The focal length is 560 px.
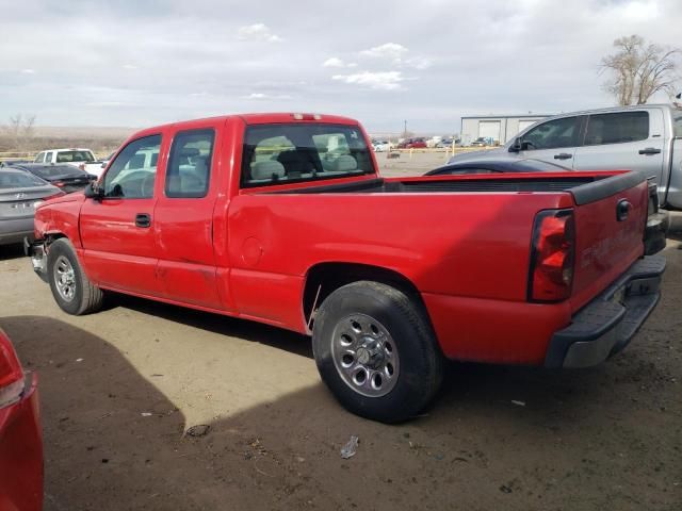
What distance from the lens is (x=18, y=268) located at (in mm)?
8305

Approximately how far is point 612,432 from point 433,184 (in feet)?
8.55

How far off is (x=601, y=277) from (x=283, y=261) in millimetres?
1879

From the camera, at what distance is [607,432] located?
124 inches

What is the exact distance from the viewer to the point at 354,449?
3.09m

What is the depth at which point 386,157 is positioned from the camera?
150 feet

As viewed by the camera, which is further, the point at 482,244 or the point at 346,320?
the point at 346,320

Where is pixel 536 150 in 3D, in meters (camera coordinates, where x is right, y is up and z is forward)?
(3.00, 1.61, 8.55)

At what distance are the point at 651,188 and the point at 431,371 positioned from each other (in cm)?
245

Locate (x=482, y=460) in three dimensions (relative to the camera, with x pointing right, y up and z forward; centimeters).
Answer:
(74, -108, 295)

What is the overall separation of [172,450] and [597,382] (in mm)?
2759

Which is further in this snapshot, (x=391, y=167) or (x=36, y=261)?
(x=391, y=167)

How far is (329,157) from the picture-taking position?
4727 millimetres

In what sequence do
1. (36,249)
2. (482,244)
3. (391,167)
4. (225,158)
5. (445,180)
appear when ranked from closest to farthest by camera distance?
(482,244) < (225,158) < (445,180) < (36,249) < (391,167)

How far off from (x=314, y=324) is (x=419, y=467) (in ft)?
3.56

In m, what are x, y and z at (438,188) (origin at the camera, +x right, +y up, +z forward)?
(0.87, 0.59, 4.95)

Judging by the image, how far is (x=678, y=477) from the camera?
271 cm

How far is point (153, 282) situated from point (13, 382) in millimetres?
2630

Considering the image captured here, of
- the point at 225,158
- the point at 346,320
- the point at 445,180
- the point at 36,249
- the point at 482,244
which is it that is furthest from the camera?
the point at 36,249

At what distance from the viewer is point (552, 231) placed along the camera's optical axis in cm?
257

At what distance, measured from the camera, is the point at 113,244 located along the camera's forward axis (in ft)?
16.0

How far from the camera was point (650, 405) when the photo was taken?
11.2 ft
